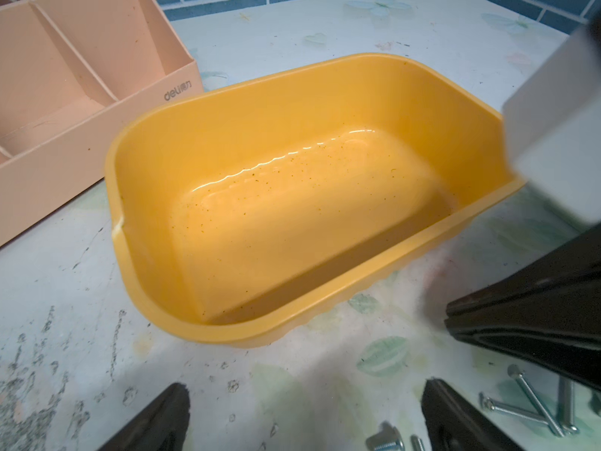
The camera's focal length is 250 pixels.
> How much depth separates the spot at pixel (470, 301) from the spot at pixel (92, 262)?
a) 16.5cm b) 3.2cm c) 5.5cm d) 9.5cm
c) 5.5cm
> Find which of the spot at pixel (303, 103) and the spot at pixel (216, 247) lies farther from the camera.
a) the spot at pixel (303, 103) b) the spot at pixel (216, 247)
a) the spot at pixel (303, 103)
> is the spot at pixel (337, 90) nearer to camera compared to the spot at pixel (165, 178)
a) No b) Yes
a) No
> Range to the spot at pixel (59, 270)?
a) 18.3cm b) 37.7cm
a) 18.3cm
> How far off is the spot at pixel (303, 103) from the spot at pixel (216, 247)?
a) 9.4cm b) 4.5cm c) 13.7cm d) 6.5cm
c) 13.7cm
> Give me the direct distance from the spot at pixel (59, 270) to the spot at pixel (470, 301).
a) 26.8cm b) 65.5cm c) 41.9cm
a) 26.8cm
